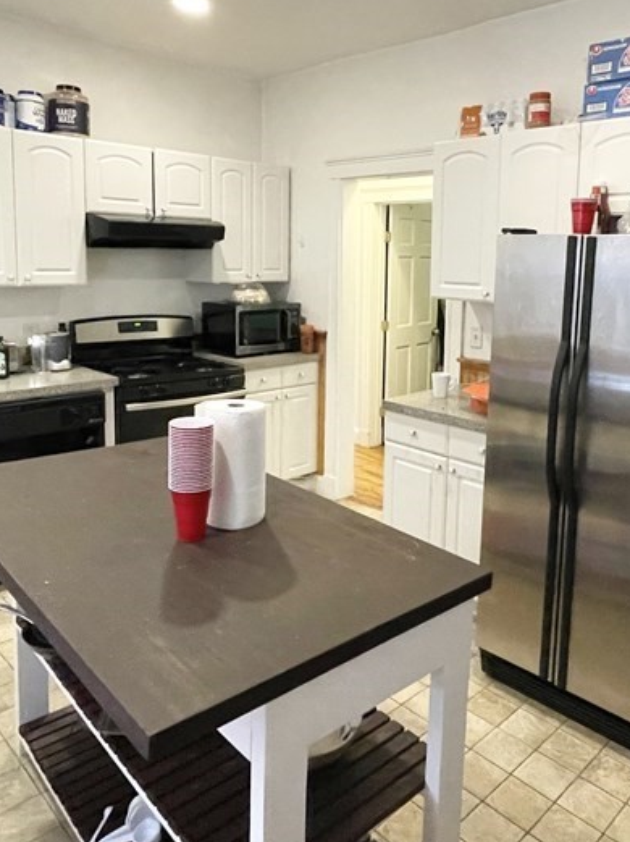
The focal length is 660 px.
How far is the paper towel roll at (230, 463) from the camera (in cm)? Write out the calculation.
Edges: (230, 399), (230, 530)
Actual size: about 28.0 cm
Apparent size = 530 - 399 = 131 px
Distance from the camera = focal length * actual size / apparent size = 660 * 28.0 / 131 = 141.1 cm
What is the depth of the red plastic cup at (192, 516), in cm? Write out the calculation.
Edges: (190, 492), (190, 543)
Actual size: about 10.4 cm
Apparent size = 543 - 492 = 51 px
Distance from the camera = focal length * actual size / apparent size = 660 * 10.4 / 51 = 134.6 cm
